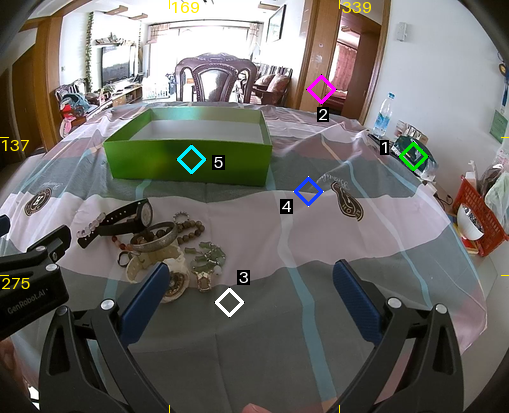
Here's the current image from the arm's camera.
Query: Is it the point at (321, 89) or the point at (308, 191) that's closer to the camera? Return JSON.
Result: {"answer": "point at (308, 191)"}
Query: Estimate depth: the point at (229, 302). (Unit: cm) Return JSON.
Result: {"answer_cm": 17.0}
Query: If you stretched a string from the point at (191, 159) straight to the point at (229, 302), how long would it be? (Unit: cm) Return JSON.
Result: {"answer_cm": 20.3}
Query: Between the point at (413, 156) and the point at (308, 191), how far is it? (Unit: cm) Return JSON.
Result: {"answer_cm": 42.1}
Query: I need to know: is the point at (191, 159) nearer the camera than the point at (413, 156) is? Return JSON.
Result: {"answer": true}
